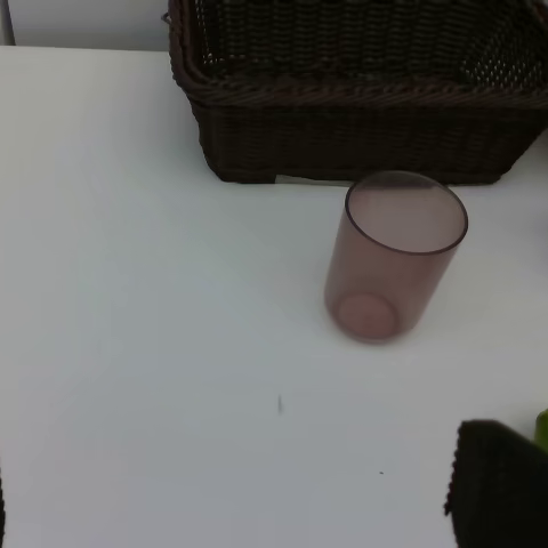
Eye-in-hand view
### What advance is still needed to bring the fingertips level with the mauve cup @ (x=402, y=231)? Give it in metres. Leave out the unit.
0.299

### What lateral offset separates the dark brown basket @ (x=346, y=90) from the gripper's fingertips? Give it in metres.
right by 0.091

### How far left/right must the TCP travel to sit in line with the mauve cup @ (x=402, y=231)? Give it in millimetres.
right by 118

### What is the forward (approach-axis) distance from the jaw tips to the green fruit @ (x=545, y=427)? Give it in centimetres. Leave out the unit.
22.5

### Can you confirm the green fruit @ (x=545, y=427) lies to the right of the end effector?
yes

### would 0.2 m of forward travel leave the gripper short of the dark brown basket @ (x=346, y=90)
yes

